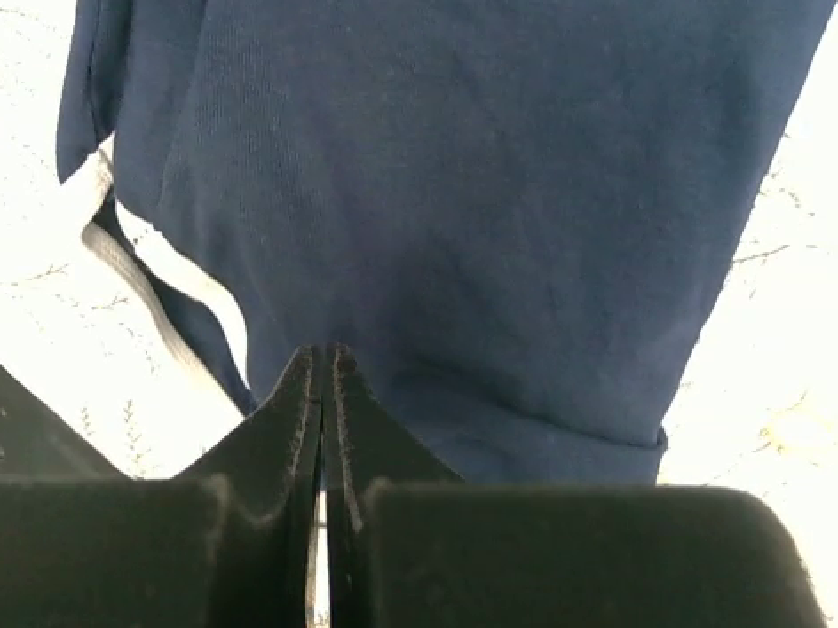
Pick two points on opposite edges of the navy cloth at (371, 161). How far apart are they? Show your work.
Actual size ≈ 17.4 cm
Opposite edges: (63, 102), (741, 233)
Size in the image = √((741 - 63)² + (233 - 102)²) = 691 px
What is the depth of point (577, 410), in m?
0.16
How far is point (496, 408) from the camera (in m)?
0.17
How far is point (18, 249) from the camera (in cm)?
23.5
